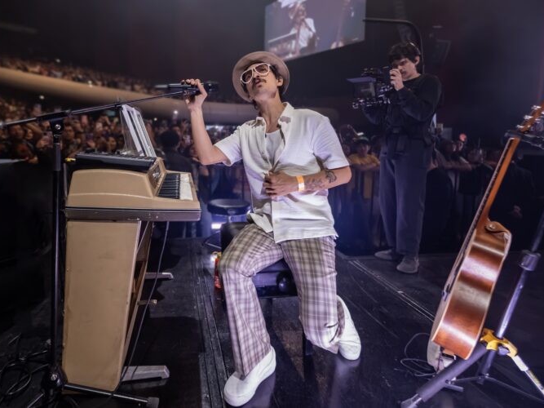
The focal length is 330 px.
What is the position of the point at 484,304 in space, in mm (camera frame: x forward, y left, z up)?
(1548, -1013, -479)

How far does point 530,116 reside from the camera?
5.47 ft

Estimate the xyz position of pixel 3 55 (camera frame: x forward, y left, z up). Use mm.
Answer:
(9624, 7727, 4266)

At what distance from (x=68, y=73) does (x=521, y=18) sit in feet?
39.8

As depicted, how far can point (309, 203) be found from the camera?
2.07 meters

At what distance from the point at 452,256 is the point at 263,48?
10.1 metres

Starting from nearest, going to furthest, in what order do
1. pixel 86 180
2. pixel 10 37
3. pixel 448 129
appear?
1. pixel 86 180
2. pixel 448 129
3. pixel 10 37

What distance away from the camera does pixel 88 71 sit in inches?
438

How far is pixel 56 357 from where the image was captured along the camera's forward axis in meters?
1.69

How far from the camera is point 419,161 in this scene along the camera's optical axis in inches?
144

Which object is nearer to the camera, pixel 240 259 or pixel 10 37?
pixel 240 259

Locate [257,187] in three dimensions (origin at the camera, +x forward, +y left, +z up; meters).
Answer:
(2.19, 0.10, 0.11)

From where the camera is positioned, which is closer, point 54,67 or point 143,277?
point 143,277

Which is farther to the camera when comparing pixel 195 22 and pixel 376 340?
pixel 195 22

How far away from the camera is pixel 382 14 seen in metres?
8.99

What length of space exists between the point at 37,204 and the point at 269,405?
280cm

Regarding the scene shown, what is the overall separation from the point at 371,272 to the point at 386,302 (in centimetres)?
67

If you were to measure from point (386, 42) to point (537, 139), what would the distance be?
8708 millimetres

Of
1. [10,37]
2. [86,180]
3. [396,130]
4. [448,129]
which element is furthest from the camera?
[10,37]

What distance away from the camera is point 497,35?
648 cm

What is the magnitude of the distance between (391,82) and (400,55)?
332mm

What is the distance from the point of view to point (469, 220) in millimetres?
5423

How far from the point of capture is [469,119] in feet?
23.9
